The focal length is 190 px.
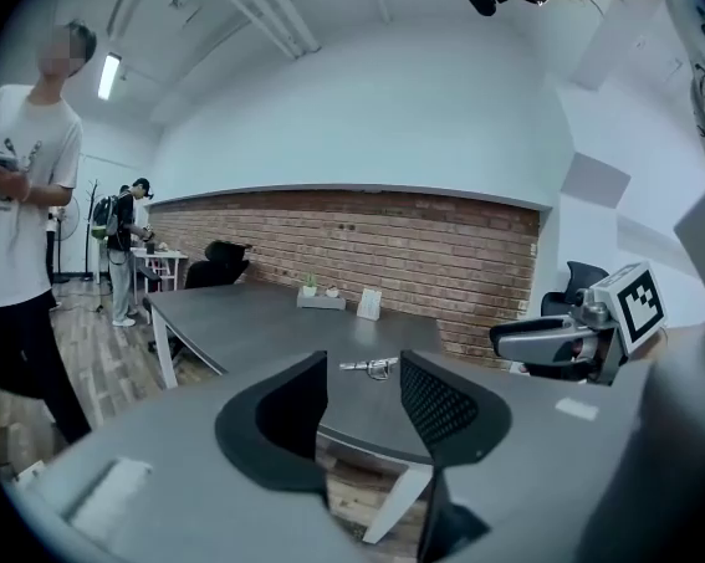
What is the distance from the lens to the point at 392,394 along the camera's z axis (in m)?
0.395

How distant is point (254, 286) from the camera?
1118 millimetres

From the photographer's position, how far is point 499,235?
0.796 m

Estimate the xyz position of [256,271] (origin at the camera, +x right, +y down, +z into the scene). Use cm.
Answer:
(-74.0, -6.9, 137.8)

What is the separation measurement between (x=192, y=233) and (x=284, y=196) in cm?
143.0

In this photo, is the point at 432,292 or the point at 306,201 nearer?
the point at 432,292

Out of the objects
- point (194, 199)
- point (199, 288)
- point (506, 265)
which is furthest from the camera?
point (194, 199)

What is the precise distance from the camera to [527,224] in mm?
728

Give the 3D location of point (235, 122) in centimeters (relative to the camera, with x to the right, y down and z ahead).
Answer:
(-108.4, -140.1, 121.1)

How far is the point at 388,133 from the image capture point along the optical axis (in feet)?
2.651

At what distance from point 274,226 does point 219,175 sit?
792mm

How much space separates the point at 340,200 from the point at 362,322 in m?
0.733

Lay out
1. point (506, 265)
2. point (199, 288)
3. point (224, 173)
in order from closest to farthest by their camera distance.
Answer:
point (506, 265) < point (199, 288) < point (224, 173)

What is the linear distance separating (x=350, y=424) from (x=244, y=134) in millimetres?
1917

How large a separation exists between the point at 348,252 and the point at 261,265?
714 millimetres

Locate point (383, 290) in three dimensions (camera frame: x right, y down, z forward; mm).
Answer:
(174, 50, 1046)

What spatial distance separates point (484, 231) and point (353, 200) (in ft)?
2.468

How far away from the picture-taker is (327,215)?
3.680 ft

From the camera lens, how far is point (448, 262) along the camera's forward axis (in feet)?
2.980

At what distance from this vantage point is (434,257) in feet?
3.054

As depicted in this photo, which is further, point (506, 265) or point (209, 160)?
point (209, 160)

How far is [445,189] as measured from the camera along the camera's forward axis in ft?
2.499
